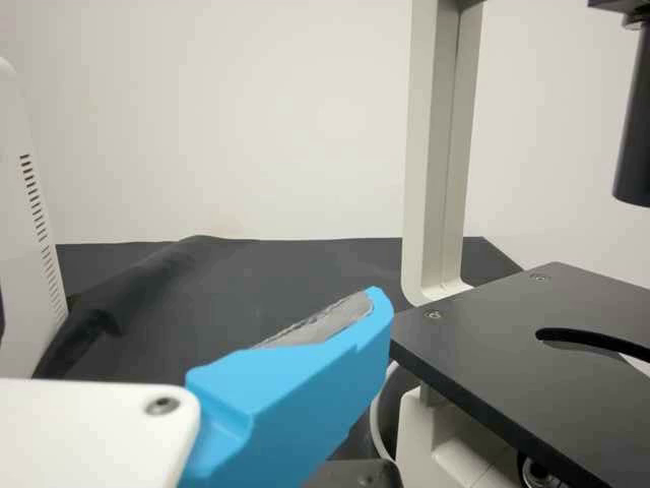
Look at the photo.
estimated depth of the stage at (508,337) (millimeters): 242
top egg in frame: No
estimated 3D distance, pixel (630,174) to pixel (550,197) (millimeters): 870
